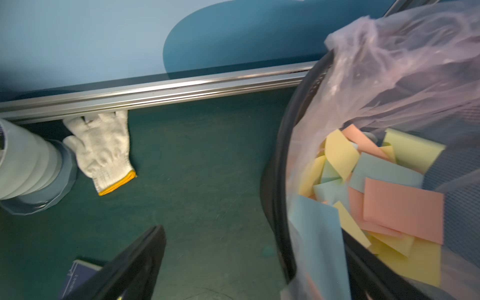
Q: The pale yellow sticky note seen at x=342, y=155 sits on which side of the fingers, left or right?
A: Right
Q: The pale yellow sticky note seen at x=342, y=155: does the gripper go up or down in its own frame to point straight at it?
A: Down
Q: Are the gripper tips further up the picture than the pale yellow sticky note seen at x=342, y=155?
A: No
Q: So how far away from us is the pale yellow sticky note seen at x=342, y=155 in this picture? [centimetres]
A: 22.4 cm
